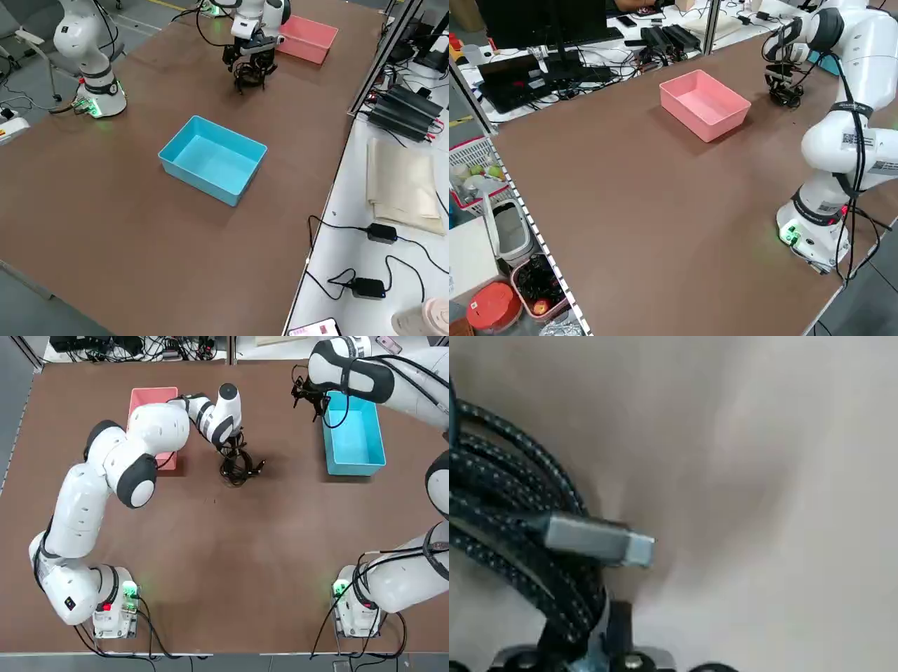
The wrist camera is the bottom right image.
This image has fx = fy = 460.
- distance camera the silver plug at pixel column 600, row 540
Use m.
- 0.114 m, roughly.
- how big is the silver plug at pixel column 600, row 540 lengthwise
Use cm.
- Maybe 2.8 cm.
